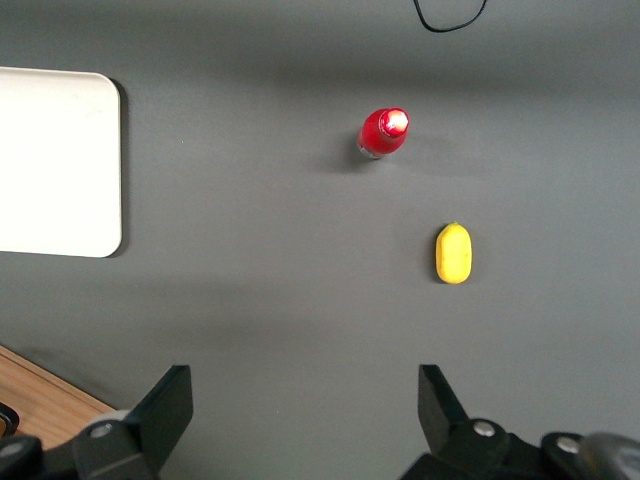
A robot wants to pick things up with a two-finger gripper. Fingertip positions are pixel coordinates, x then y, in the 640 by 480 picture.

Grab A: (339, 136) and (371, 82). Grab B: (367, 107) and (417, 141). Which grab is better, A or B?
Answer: B

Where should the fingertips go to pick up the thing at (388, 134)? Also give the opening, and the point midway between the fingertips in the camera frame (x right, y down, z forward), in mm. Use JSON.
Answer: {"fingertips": [[372, 162], [402, 94]], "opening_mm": 78, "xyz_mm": [68, -121, 416]}

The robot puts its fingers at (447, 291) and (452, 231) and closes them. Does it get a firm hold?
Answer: No

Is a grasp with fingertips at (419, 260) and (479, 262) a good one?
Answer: Yes

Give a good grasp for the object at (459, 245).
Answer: [[424, 249], [475, 255]]

